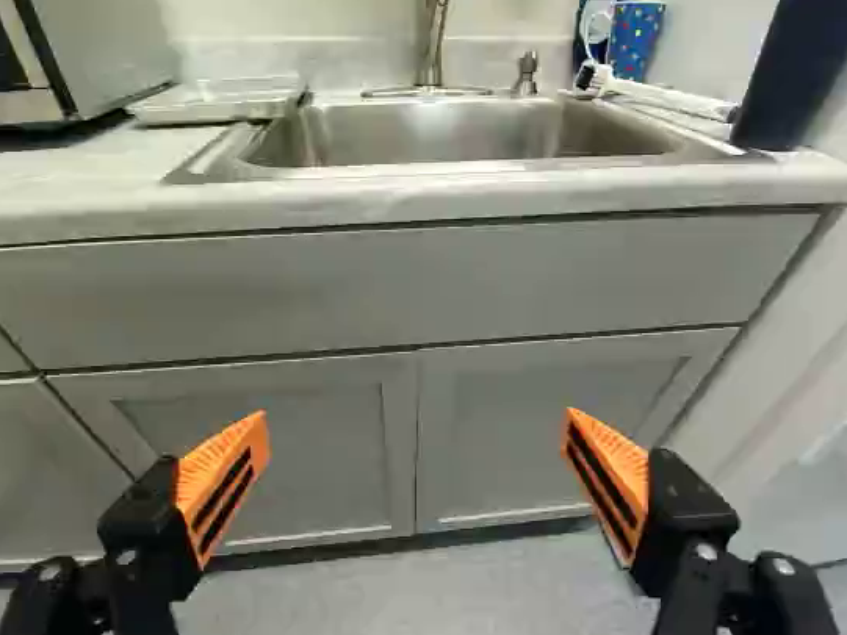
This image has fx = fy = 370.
[INFO] the blue dotted cup at (636, 39) width estimate: 3 in
[INFO] closer one (the tall dark cup at (810, 58), the blue dotted cup at (636, 39)): The tall dark cup
[INFO] camera range to the faucet: 26 in
